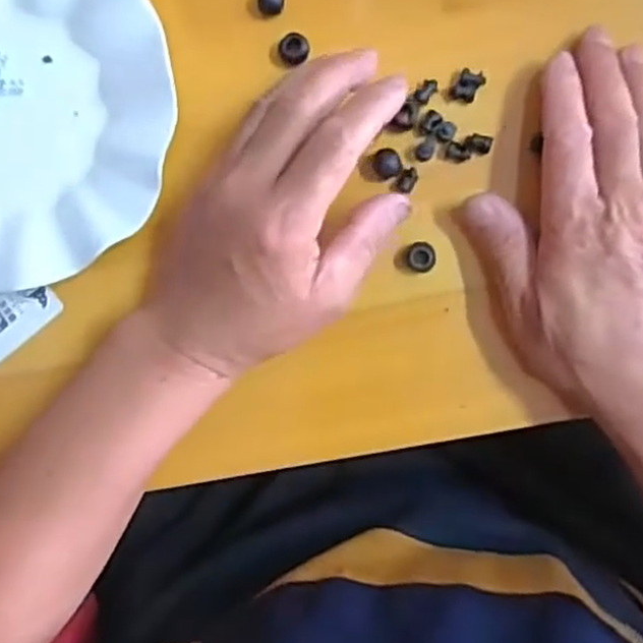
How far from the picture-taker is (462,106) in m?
0.377

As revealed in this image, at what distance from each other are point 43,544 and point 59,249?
0.143 metres

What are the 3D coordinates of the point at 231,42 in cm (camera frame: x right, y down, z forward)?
(-4.6, -14.4, 38.6)

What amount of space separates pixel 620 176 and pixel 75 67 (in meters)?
0.273

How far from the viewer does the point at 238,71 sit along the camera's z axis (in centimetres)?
38.7

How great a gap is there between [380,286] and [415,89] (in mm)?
100

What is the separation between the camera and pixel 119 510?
1.182ft

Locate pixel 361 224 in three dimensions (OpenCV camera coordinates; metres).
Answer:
(0.018, -0.044, 0.346)

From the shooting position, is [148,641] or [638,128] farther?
[148,641]

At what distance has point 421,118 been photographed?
0.378 metres

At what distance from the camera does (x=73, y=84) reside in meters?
0.388

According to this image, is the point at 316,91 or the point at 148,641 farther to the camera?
the point at 148,641

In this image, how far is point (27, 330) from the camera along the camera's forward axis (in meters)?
0.405

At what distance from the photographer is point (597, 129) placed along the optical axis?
0.347 metres

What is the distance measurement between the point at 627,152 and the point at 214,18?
0.211m

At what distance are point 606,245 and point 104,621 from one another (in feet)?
1.107

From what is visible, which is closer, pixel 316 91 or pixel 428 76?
pixel 316 91

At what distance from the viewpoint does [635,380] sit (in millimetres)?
335

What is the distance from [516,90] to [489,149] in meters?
0.031

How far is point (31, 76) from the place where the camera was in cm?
38.9

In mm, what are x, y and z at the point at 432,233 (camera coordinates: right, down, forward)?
(56, -44, 384)
